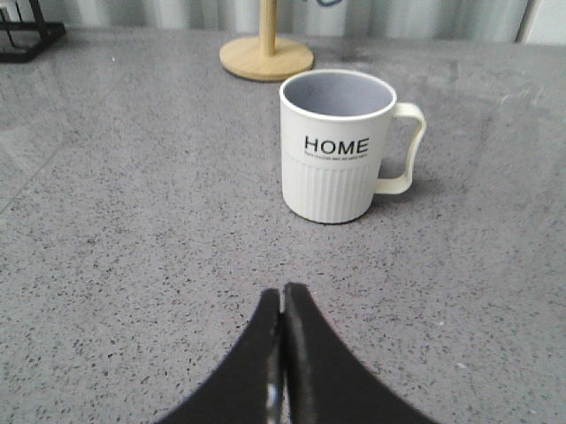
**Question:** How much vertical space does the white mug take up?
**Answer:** 9.4 centimeters

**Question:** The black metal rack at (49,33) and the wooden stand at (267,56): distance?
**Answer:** 31.8 centimeters

